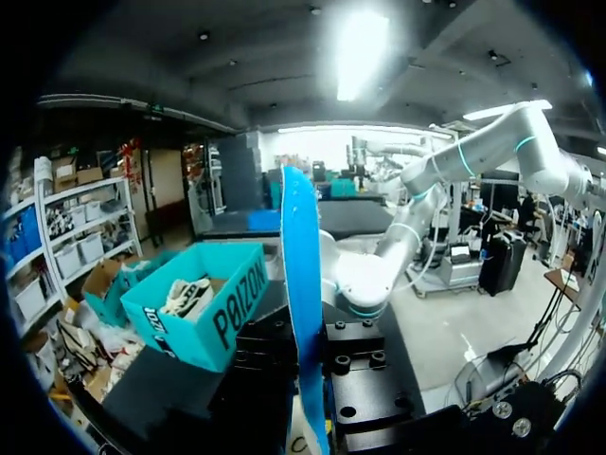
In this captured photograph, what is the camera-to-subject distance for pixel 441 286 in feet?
5.089

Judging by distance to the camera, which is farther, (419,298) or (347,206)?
(347,206)

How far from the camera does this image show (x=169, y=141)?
2846mm

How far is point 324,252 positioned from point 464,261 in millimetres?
1787

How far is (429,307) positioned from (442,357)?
56.8 cm

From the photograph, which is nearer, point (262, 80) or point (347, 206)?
point (347, 206)

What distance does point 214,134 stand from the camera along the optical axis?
3.859m

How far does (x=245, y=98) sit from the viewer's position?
3.513 m

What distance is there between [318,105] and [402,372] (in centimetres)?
506.5

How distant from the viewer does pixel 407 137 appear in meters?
3.904

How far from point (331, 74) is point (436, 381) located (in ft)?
13.468

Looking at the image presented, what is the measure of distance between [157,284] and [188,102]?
11.939 ft

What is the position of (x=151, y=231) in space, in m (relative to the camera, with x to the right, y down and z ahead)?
(-2.374, -0.022, 2.329)

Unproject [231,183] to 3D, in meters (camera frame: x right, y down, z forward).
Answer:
(-0.698, -0.450, 1.679)

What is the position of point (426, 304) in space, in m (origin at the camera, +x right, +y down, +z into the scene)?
(1.041, 0.631, 1.468)

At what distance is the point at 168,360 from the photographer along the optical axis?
328 millimetres

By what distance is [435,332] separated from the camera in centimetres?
114.8

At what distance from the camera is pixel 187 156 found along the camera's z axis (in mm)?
3269

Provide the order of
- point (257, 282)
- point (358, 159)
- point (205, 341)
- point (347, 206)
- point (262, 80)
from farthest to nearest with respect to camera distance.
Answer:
point (262, 80)
point (347, 206)
point (358, 159)
point (257, 282)
point (205, 341)

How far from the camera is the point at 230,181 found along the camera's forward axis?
167.4 centimetres

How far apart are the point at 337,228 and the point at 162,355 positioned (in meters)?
1.166

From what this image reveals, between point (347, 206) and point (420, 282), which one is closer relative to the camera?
point (420, 282)

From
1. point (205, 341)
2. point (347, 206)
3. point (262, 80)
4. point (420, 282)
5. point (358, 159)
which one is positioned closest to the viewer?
point (205, 341)
